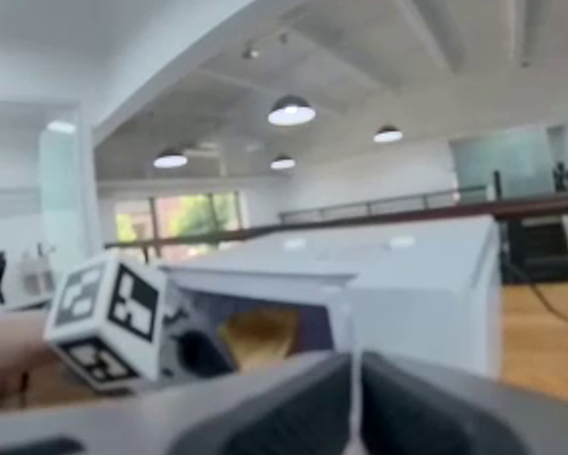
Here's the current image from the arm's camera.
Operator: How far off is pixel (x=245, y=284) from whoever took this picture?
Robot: about 33.8 cm
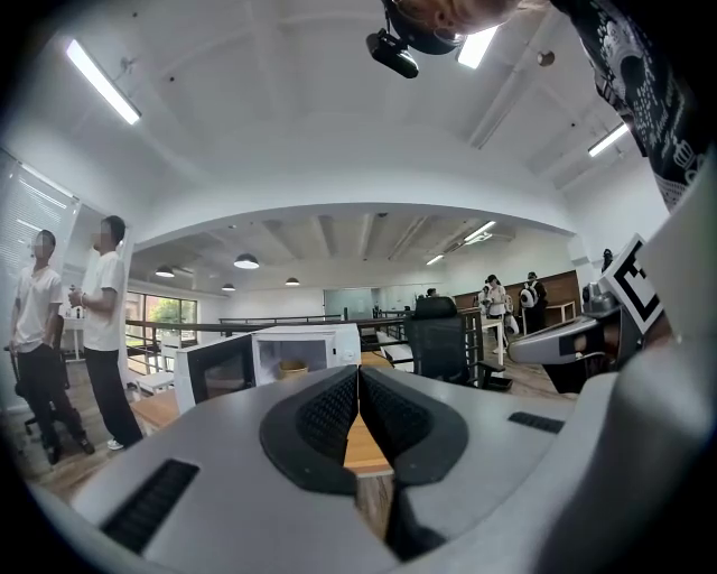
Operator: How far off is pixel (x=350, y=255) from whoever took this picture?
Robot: about 537.0 cm
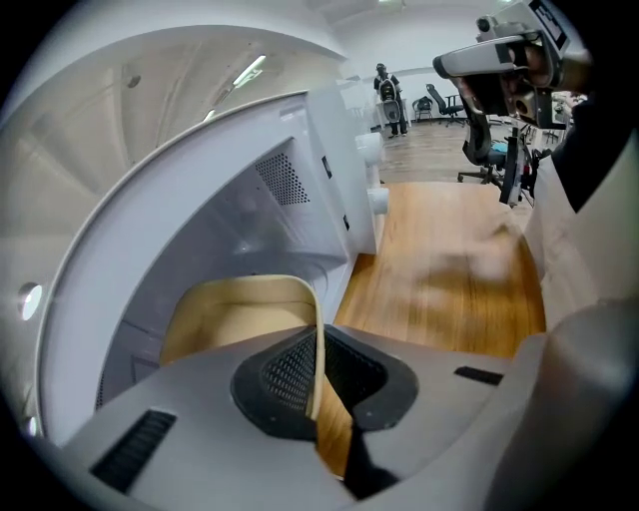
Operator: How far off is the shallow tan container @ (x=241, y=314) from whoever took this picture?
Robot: about 14.2 cm
